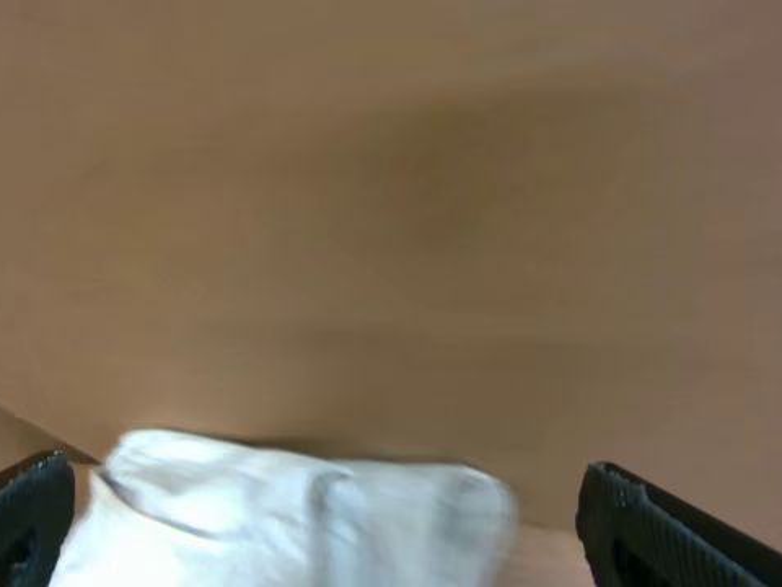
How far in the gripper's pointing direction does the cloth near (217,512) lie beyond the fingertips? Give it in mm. 163 millimetres
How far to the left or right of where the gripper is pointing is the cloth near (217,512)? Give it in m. left 0.069 metres
